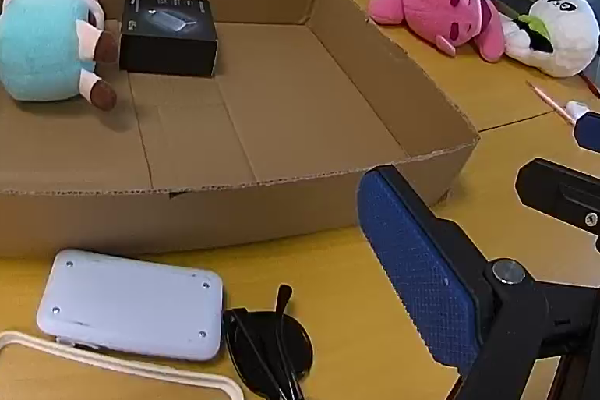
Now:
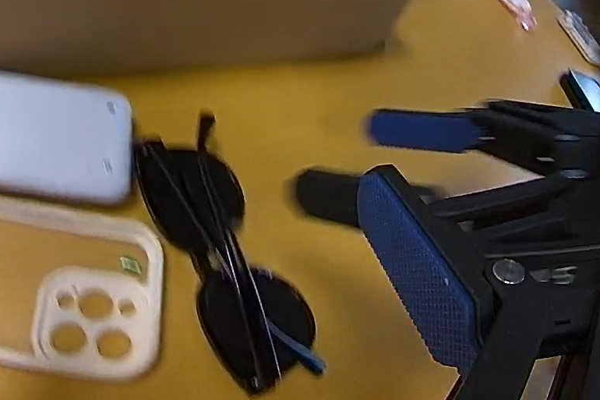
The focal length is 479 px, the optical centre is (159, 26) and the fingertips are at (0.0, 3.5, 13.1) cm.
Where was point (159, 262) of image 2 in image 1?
out of view
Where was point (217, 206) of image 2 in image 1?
[286, 360]
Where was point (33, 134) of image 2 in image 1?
[141, 307]
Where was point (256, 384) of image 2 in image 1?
out of view
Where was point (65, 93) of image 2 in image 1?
[167, 274]
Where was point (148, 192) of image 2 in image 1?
[234, 351]
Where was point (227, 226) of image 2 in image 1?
[294, 375]
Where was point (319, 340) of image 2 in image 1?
out of view
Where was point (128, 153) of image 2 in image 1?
[219, 321]
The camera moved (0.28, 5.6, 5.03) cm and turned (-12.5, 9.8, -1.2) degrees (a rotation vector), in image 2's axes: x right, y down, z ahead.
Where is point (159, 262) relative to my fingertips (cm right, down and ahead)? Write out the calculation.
In image 1: out of view, so can't triangulate
Estimated depth ≈ 19.6 cm
Right of the camera ≈ 0.0 cm
Down from the camera ≈ 10.5 cm
From the fingertips = (right, down, depth) − fingertips = (0.0, 10.5, 19.6) − (0.0, 3.5, 13.1) = (0.0, 7.0, 6.5) cm
Between the fingers? no
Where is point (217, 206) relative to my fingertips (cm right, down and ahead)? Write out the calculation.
In image 1: (286, 360)
Lens distortion: too large to triangulate
Estimated depth ≈ 20.9 cm
Right of the camera ≈ 2.6 cm
Down from the camera ≈ 8.3 cm
From the fingertips = (right, down, depth) − fingertips = (2.6, 8.3, 20.9) − (0.0, 3.5, 13.1) = (2.6, 4.8, 7.8) cm
Between the fingers? no
